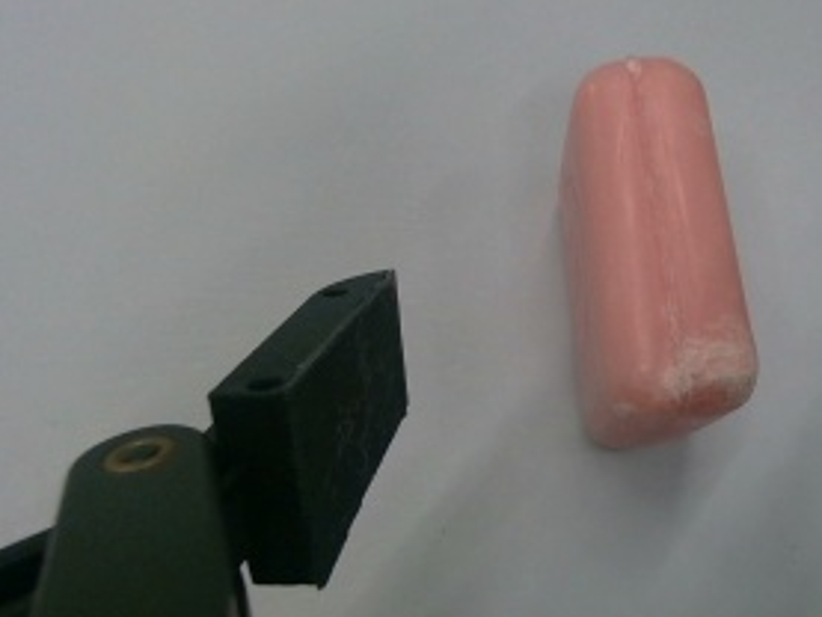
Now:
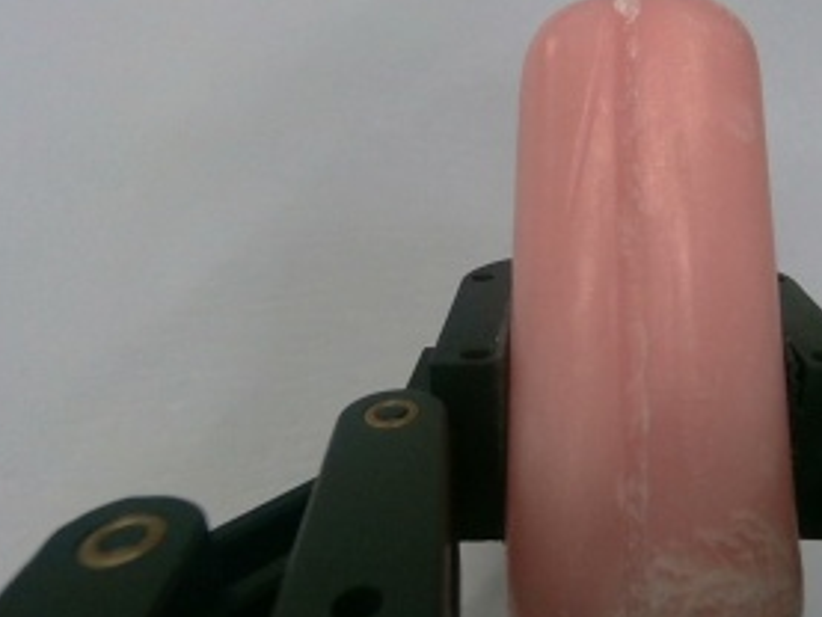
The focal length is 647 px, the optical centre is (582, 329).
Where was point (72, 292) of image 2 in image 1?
[110, 272]
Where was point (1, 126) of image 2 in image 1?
[49, 135]
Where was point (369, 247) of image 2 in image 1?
[364, 236]
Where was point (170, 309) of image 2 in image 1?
[194, 287]
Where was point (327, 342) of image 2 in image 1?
hidden
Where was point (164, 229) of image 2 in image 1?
[189, 221]
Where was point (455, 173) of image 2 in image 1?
[437, 175]
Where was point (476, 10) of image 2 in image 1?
[455, 41]
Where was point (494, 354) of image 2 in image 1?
moved
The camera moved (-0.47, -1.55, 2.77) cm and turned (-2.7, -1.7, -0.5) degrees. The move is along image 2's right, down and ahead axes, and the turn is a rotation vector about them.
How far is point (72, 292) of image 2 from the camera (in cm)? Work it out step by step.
In image 1: (110, 272)
Lens distortion: small
Corrected for the turn = (110, 272) rotated by (2.7, 1.7, 0.5) degrees = (137, 239)
Shift in x = 137 - 72 = 65 px
Pixels from centre = 137 - 582 = -445 px
Depth = (focal length * move right - pixels from centre * move ahead) / shift = (647 * (-0.47) - (-445) * 2.77) / 65 = (-304.09 - (-1232.65)) / 65 = 928.56 / 65 = 14.3 cm
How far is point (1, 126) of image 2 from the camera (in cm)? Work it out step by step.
In image 1: (49, 135)
Lens distortion: small
Corrected for the turn = (49, 135) rotated by (2.7, 1.7, 0.5) degrees = (74, 102)
Shift in x = 74 - 1 = 73 px
Pixels from centre = 74 - 582 = -508 px
Depth = (focal length * move right - pixels from centre * move ahead) / shift = (647 * (-0.47) - (-508) * 2.77) / 73 = (-304.09 - (-1407.16)) / 73 = 1103.07 / 73 = 15.1 cm
